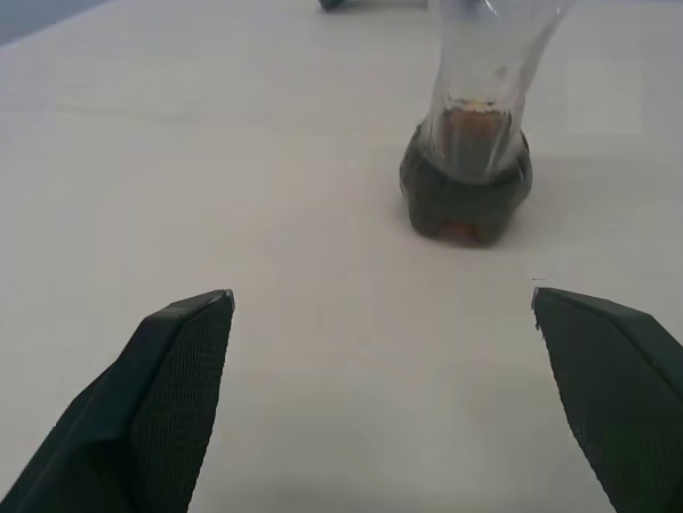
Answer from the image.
the camera and the point at <471, 222> more than 30 centimetres apart?
Answer: No
the camera and the point at <199, 321> more than 19 centimetres apart?
Answer: No
the camera and the point at <452, 259> more than 28 centimetres apart?
Answer: No
the camera and the point at <552, 314> more than 20 centimetres apart?
Answer: No
the camera and the point at <104, 375> more than 10 centimetres apart?
Answer: No
the camera and the point at <213, 354> more than 14 centimetres apart?
Answer: No
how far away is the point at <199, 321> from the point at <552, 314>
I need it in centimetres.
Answer: 7 centimetres
distance from camera to the point at <612, 485> (centimetres)?
Answer: 7 centimetres
